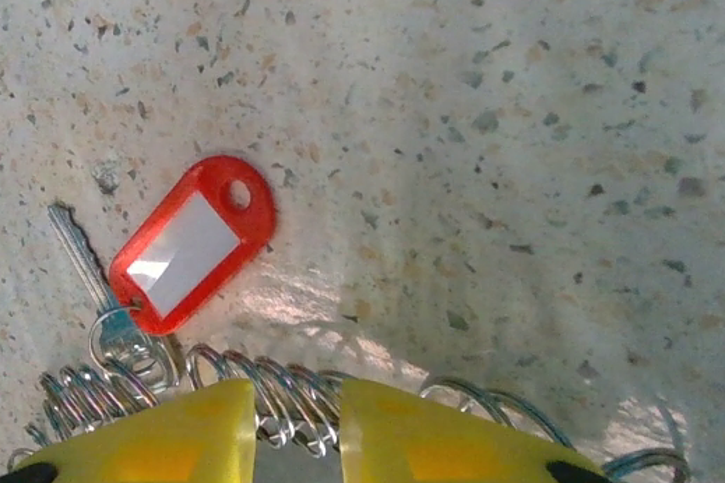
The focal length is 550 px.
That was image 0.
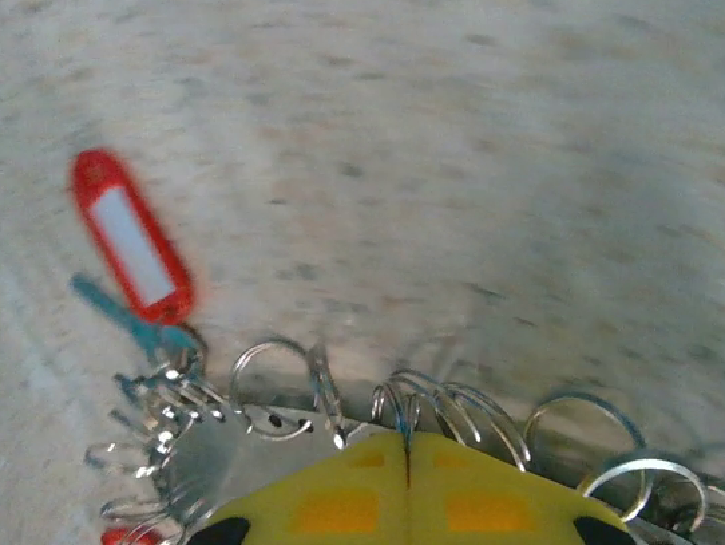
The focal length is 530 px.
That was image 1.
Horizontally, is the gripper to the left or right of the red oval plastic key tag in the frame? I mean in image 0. right
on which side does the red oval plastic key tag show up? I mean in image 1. left
